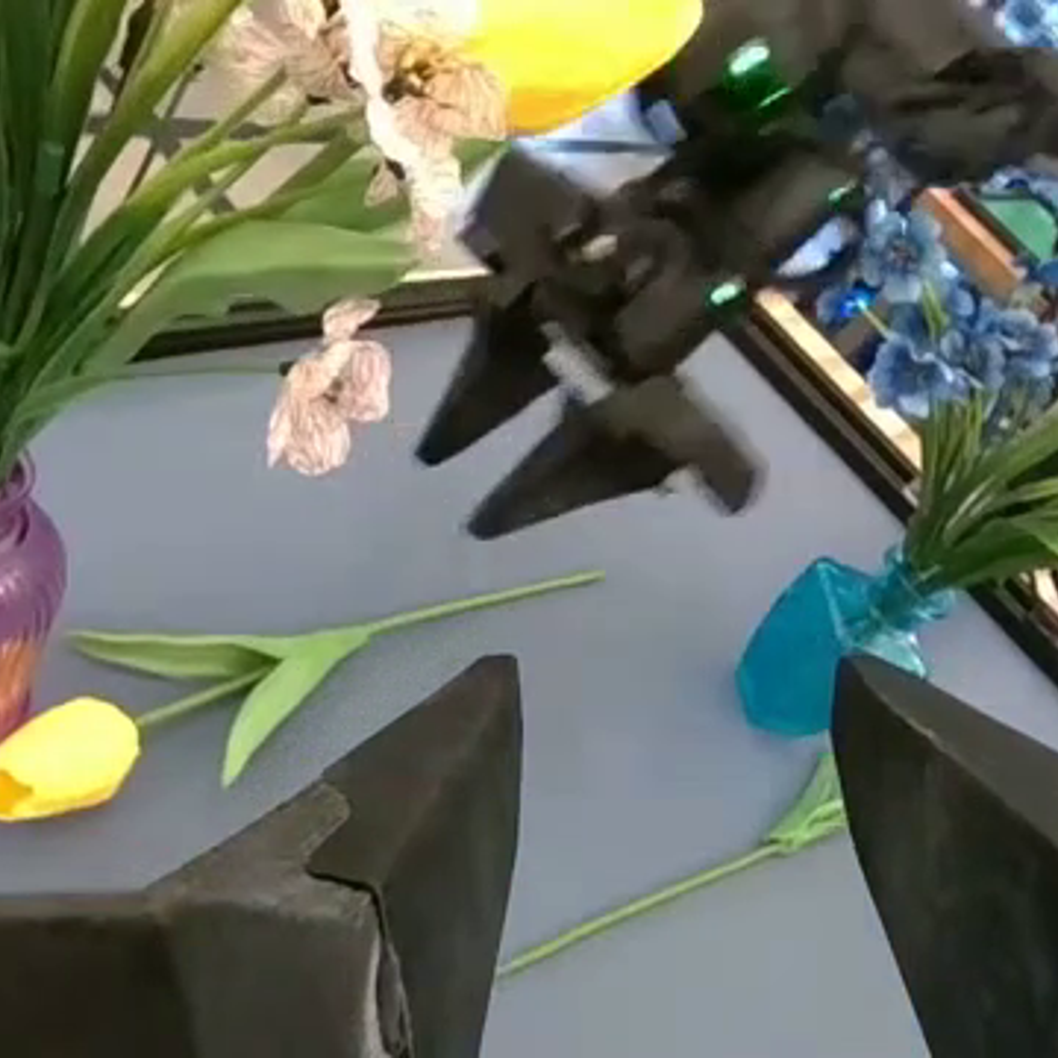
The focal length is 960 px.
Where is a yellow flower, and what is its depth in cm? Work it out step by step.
Location: (63, 762)
Edge pixels: (46, 711), (67, 809)
Size in pixels = √((67 - 46)² + (809 - 711)²) = 100 px
Physical size ≈ 3.1 cm
Distance from the camera = focal length × physical size / size in pixels = 960 × 3.1 / 100 = 29.8 cm
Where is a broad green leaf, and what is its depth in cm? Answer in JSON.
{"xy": [277, 695], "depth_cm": 37.4}
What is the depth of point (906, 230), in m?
0.393
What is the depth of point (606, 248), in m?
0.336
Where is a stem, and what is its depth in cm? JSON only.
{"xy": [762, 853], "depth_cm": 48.8}
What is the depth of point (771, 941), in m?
0.457
